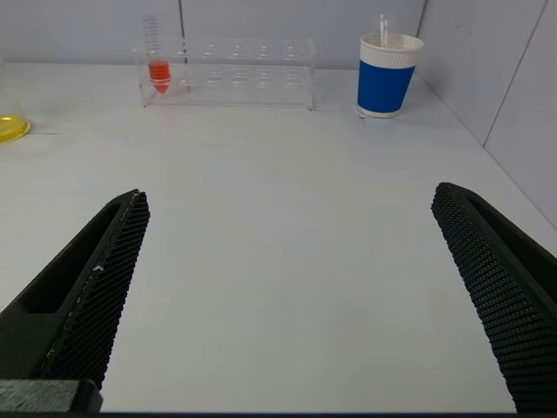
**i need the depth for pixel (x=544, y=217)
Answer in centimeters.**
About 35.3 cm

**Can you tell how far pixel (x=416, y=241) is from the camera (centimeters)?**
About 31.7 cm

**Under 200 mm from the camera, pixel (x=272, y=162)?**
Nope

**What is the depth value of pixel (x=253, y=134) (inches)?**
About 17.9 in

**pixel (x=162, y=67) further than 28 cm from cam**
Yep

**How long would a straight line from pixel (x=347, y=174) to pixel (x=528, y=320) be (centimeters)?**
About 31.9 cm

